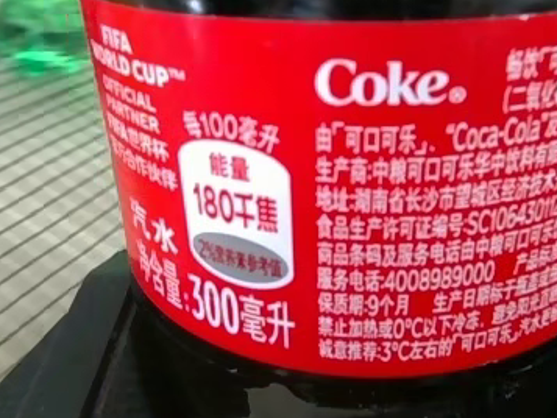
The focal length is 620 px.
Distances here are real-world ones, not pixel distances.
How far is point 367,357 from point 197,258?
19mm

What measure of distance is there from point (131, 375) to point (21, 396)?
0.012 metres

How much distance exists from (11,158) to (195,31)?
13.06 inches

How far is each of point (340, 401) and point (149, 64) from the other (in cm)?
3.7

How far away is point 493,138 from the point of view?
52 millimetres

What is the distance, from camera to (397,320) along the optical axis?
57 mm

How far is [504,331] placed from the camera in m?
0.059

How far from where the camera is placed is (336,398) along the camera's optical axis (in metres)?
0.061

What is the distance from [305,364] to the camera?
0.060 meters

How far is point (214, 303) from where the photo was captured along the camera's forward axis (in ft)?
0.199

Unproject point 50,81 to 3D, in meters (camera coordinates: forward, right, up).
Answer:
(0.416, -0.153, 0.086)

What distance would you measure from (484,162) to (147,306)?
0.131 ft

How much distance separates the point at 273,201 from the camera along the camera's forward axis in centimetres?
5.4

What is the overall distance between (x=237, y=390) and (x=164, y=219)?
20mm

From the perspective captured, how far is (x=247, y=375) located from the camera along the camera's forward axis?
6.3 centimetres

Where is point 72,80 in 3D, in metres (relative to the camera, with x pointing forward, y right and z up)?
(0.424, -0.141, 0.089)

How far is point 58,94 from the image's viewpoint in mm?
409

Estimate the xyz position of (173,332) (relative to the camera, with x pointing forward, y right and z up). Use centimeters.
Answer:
(6.7, -1.1, -1.3)
